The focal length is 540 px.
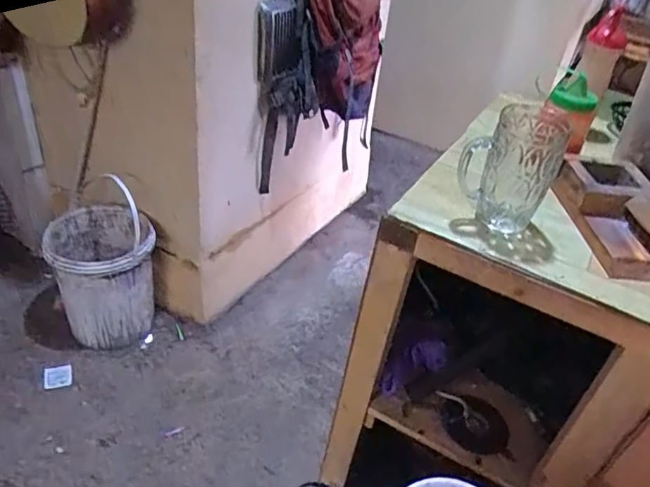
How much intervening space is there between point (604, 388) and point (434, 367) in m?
0.266

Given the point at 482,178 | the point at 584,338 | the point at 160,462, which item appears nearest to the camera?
the point at 482,178

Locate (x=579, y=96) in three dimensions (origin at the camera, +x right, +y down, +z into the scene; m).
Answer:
(0.340, -0.197, 0.721)

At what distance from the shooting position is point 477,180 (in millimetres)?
623

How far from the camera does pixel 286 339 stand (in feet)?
5.729

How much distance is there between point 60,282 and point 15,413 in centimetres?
34.9

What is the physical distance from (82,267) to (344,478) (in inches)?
34.57

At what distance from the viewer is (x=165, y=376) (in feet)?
5.063

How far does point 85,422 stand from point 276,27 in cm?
118.8

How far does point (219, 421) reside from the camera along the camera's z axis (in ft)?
4.892

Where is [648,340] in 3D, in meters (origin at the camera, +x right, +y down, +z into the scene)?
(0.323, 0.097, 0.538)

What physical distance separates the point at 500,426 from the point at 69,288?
45.51 inches

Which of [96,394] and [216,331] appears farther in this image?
[216,331]

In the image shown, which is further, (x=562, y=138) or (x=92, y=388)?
(x=92, y=388)

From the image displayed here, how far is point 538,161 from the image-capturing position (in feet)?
1.859

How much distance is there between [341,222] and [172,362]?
39.04 inches

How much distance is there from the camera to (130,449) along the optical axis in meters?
1.362

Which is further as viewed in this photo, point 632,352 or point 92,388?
point 92,388

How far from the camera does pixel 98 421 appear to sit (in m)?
1.397

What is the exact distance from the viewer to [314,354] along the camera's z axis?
1.642 m

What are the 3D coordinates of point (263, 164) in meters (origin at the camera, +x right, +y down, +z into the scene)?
(-0.211, -0.273, 1.859)

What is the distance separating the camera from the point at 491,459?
2.504ft

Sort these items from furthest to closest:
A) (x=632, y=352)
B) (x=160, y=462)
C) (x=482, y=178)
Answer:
(x=160, y=462) > (x=482, y=178) > (x=632, y=352)
